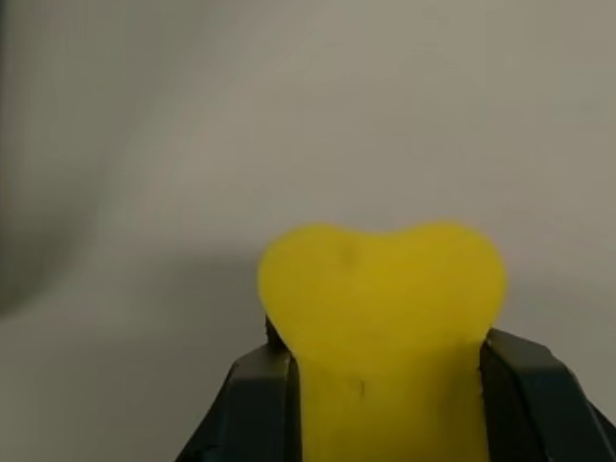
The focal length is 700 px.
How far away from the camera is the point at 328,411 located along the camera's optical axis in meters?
0.085

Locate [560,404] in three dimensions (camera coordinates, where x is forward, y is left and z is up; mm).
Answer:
(76, -28, -19)

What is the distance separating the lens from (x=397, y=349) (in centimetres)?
9.1

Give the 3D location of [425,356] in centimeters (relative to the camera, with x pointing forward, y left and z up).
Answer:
(9.2, -1.6, -1.7)

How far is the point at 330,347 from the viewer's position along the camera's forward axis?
0.089 metres

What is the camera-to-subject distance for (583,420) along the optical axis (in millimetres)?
73

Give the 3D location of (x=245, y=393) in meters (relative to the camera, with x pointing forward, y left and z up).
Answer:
(0.079, 0.007, -0.019)

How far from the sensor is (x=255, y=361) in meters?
0.088

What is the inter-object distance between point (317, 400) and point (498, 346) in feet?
0.083

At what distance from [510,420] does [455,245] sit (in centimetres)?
3.0

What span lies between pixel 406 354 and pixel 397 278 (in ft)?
0.036

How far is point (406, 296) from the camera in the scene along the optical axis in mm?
95

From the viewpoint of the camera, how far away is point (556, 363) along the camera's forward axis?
0.084 metres

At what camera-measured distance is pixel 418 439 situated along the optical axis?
0.283 ft

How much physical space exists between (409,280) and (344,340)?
14 mm

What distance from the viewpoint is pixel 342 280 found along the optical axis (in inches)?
3.71

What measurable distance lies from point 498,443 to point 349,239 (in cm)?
3.4
